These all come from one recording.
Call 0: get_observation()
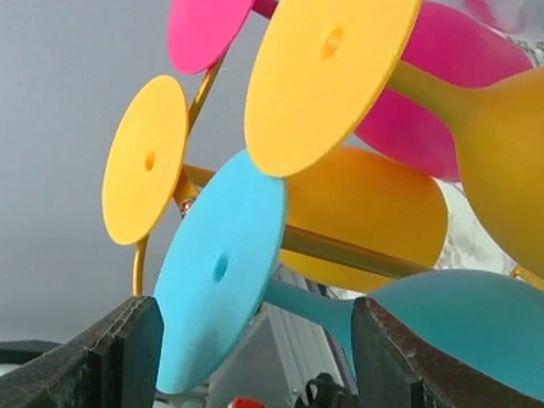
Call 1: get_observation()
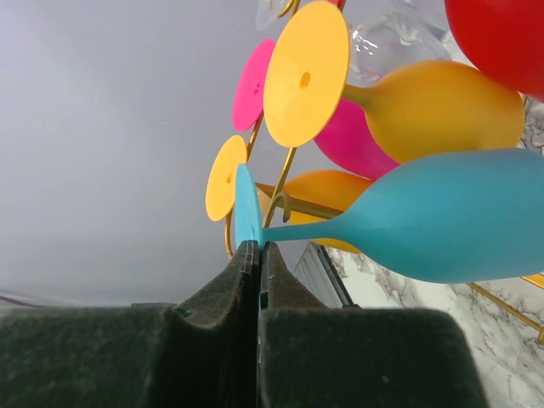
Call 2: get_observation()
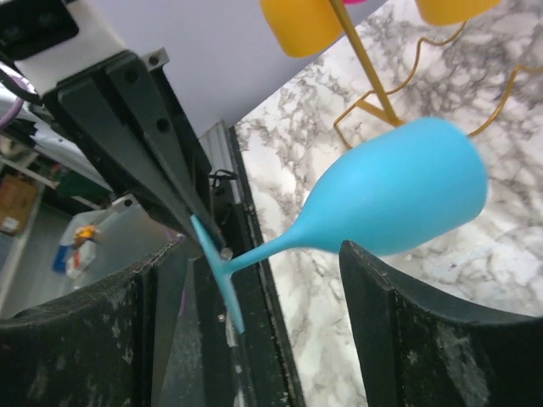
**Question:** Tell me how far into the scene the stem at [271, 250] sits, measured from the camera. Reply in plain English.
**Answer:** About 199 mm from the camera.

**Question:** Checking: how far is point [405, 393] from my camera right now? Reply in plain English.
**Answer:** Maybe 76 mm.

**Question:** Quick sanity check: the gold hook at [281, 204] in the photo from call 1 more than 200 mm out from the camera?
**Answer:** Yes

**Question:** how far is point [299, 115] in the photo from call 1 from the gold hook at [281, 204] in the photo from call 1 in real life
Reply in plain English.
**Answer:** My estimate is 79 mm.

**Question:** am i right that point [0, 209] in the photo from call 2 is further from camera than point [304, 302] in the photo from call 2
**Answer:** Yes

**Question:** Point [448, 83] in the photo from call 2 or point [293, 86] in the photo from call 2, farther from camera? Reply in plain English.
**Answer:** The farther one is point [293, 86] in the photo from call 2.

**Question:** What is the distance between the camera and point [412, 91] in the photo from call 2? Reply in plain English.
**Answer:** Maybe 492 mm.

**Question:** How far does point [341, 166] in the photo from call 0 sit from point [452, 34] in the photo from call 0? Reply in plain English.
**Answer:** Around 81 mm, point to point.

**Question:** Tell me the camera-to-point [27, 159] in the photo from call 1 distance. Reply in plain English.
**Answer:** Estimated at 564 mm.

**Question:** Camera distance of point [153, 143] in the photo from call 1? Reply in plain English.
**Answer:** Around 600 mm.

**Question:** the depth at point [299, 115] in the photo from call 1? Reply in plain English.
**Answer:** That's 179 mm.

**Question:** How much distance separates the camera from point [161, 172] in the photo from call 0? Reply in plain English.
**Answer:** It's roughly 230 mm from the lens.

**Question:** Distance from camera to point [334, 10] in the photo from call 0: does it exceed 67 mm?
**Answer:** Yes

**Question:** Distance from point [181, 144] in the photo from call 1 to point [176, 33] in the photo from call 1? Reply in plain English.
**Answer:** Around 185 mm, point to point.

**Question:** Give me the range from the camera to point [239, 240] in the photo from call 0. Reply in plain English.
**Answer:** It's roughly 153 mm from the lens.

